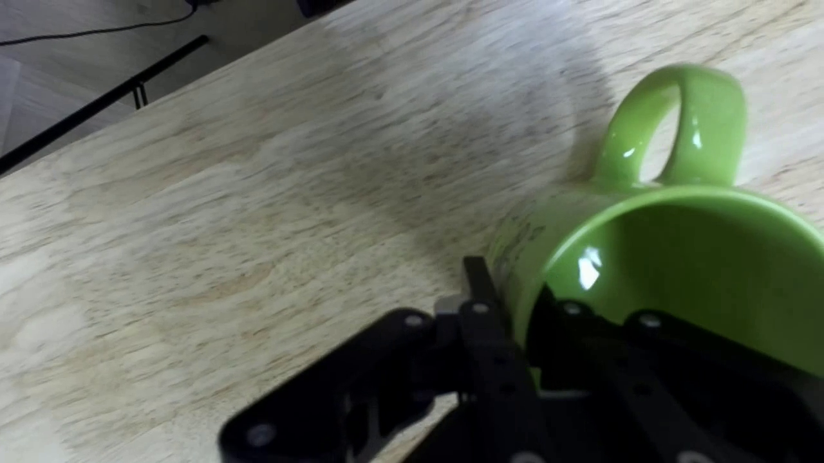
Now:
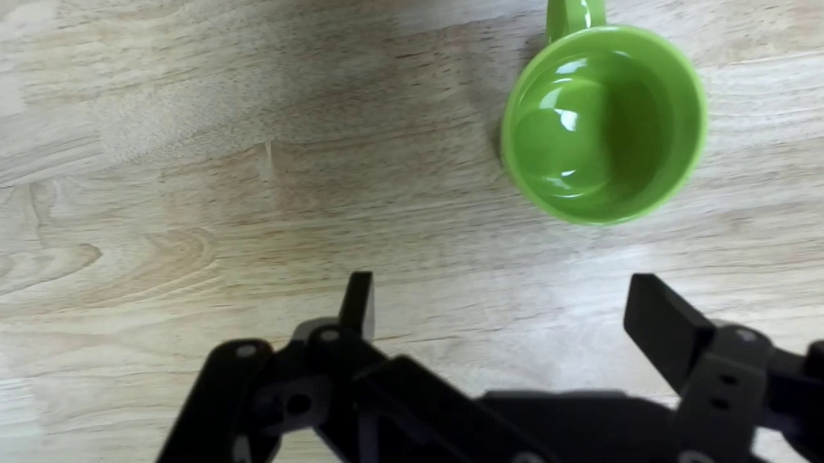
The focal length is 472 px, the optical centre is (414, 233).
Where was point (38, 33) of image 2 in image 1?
[67, 351]
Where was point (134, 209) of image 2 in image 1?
out of view
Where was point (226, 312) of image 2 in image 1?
out of view
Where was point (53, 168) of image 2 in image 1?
out of view
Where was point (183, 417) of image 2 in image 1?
on the gripper
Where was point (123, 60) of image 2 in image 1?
[202, 360]
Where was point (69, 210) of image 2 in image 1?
out of view
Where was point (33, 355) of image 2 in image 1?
out of view
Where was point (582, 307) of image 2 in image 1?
out of view
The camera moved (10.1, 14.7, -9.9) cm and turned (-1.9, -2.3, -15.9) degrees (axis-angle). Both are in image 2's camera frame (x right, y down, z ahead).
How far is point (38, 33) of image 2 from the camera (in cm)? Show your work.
Same point in image 1: (67, 351)
Lens distortion: small
Without the rotation = (67, 351) rotated by (1.9, 2.3, 15.9) degrees = (81, 238)
Parallax in y = 238 - 33 = 205 px
Pixels from centre = 238 - 233 = 5 px
Depth = (focal length * move down - pixels from centre * move ahead) / parallax = (472 * 14.7 - 5 * (-9.9)) / 205 = (6938.4 - (-49.5)) / 205 = 6987.9 / 205 = 34.1 cm
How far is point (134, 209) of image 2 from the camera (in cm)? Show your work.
Same point in image 1: out of view, so can't triangulate
Depth by eye ~ 35.0 cm
